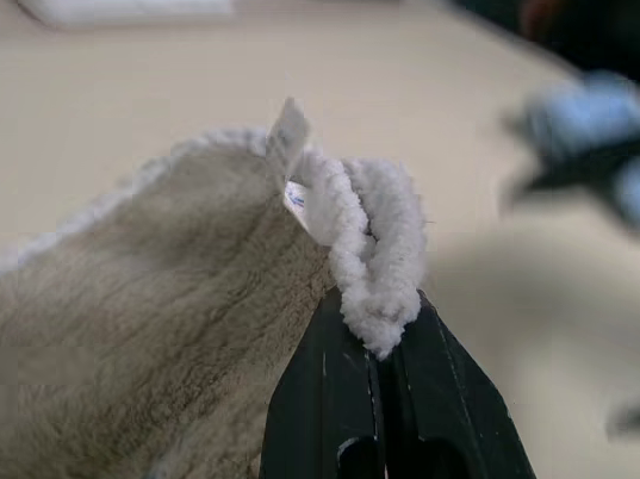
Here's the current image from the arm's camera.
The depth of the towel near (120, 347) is one hundred thirteen millimetres.
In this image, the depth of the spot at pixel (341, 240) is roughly eighty-six millimetres.
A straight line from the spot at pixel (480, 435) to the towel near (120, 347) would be eighty-seven millimetres long.
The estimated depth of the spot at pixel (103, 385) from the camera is one hundred nine millimetres.
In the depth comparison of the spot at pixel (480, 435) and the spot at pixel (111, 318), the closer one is the spot at pixel (480, 435).
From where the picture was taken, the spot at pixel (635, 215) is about three hundred eight millimetres away.
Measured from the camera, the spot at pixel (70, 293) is one hundred twenty-two millimetres away.
